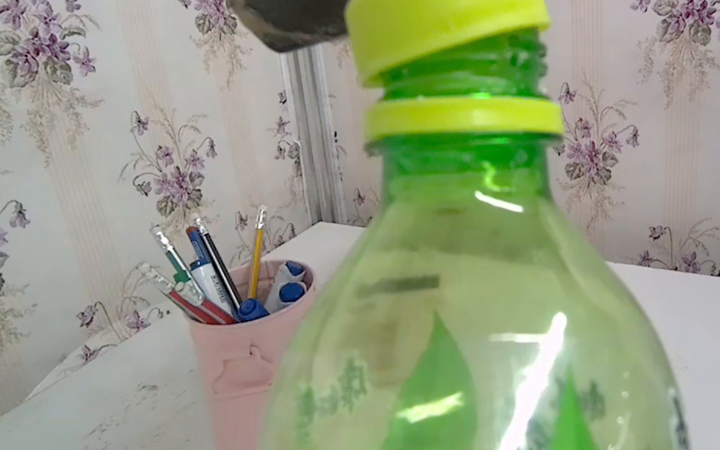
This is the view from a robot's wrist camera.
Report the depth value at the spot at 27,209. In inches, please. 25
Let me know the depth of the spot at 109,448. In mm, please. 514
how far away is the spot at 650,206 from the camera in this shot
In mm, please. 648
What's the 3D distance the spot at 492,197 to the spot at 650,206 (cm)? 67
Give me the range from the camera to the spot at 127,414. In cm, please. 55
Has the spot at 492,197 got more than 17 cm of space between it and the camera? no
